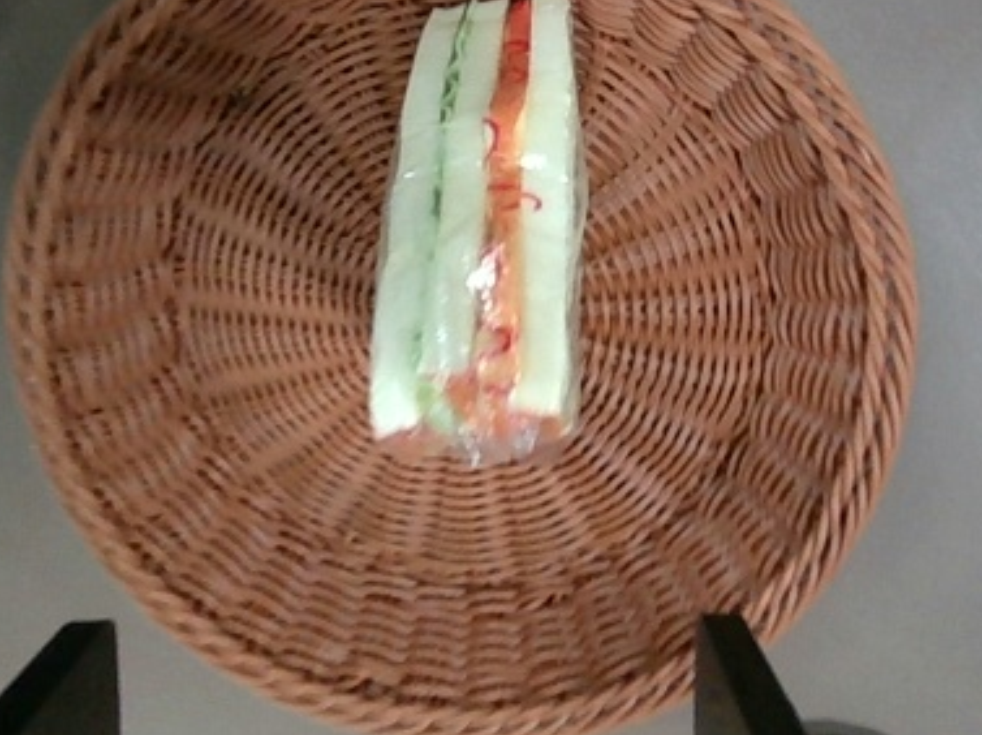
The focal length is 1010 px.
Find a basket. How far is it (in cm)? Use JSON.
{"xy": [204, 243], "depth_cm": 35.8}
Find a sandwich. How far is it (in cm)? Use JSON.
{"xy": [477, 222], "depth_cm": 25.5}
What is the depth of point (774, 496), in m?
0.341
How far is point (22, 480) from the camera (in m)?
0.398
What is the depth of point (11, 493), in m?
0.400
